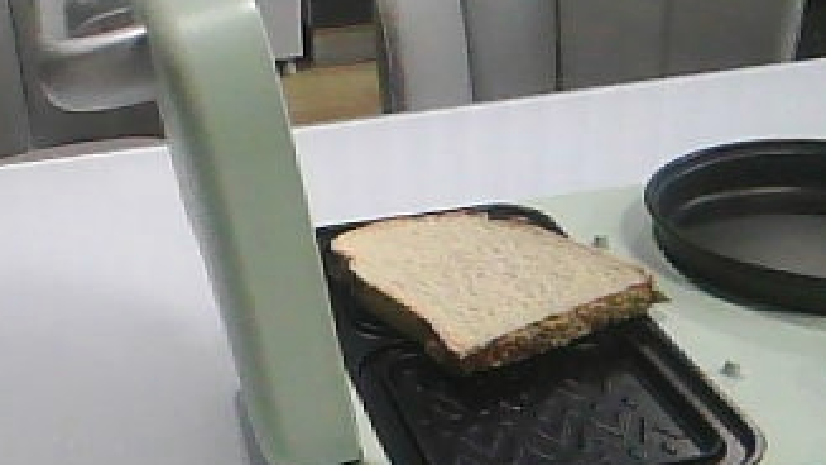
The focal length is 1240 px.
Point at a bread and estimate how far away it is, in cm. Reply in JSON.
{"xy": [488, 291], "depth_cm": 54.3}
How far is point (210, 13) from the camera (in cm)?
34.9
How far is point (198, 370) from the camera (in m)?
0.644
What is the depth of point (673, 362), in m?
0.506
